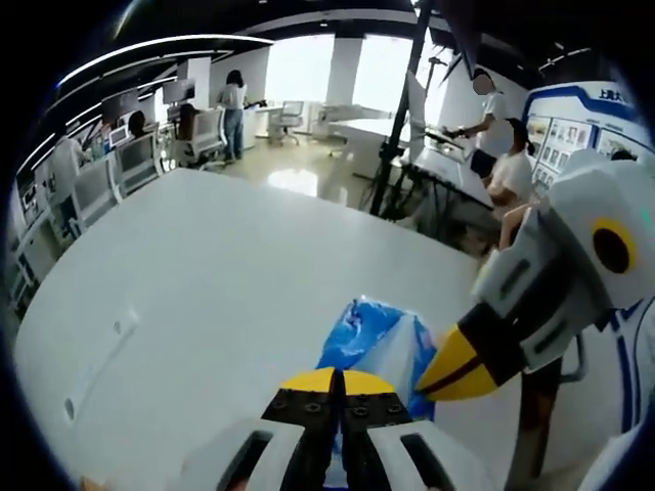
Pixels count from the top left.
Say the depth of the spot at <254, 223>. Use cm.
40.1 cm.

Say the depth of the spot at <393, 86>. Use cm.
275.3 cm.

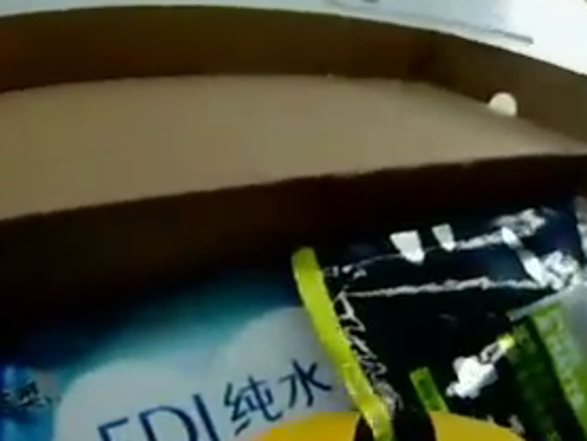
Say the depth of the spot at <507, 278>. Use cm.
15.1 cm.

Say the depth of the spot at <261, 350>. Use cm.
13.6 cm.

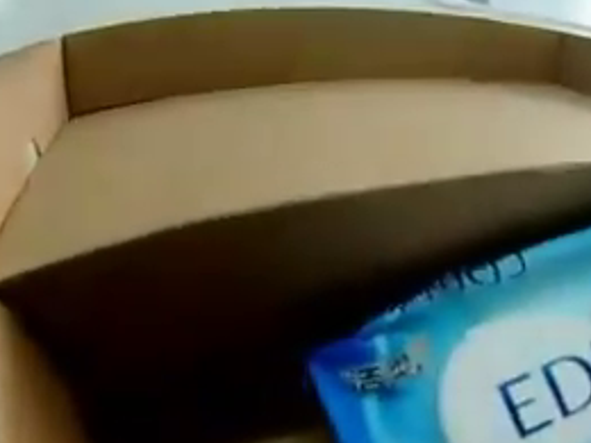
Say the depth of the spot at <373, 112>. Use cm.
17.3 cm.

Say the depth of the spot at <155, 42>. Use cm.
21.0 cm.

